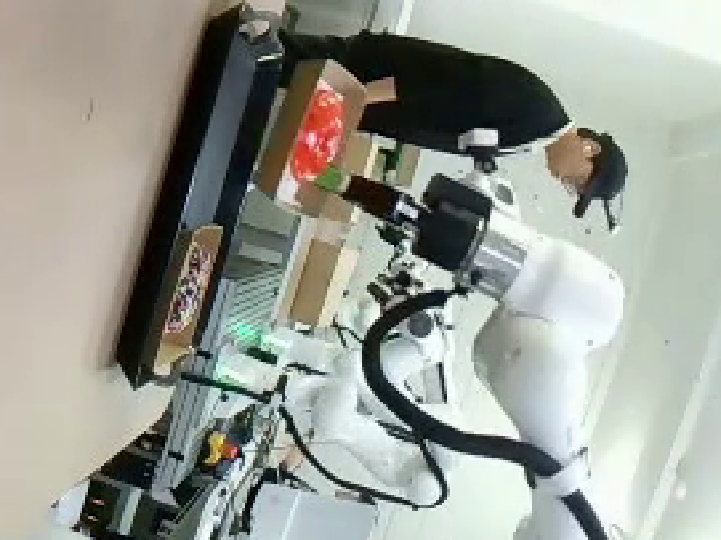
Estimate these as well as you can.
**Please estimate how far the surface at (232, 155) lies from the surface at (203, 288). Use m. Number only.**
0.15

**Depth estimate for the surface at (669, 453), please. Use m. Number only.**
4.16

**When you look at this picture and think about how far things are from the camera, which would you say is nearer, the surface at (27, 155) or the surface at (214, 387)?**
surface at (27, 155)

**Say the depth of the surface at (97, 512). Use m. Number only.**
2.87

